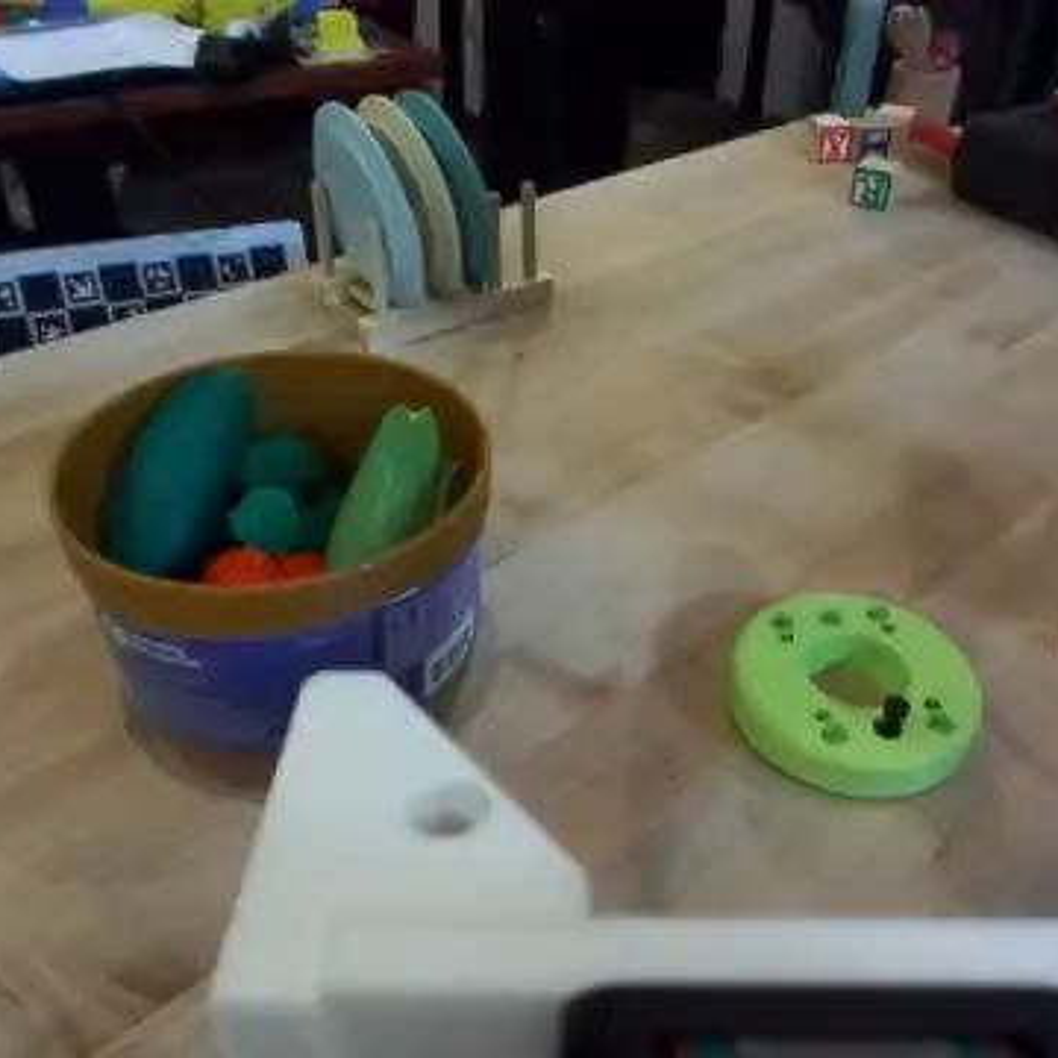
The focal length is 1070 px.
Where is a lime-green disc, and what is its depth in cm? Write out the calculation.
Pixel: (850, 750)
Endpoints: (733, 696), (980, 696)
Size in pixels = 980 − 733 = 247 px
True size ≈ 8.7 cm
Depth = focal length × true size / size in pixels = 1070 × 8.7 / 247 = 37.7 cm
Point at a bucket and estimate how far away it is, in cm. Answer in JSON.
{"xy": [218, 648], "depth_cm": 29.9}
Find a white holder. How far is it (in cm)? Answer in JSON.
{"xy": [395, 327], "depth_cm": 60.8}
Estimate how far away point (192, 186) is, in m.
1.574
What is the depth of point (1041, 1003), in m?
0.080
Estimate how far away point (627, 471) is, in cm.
52.0
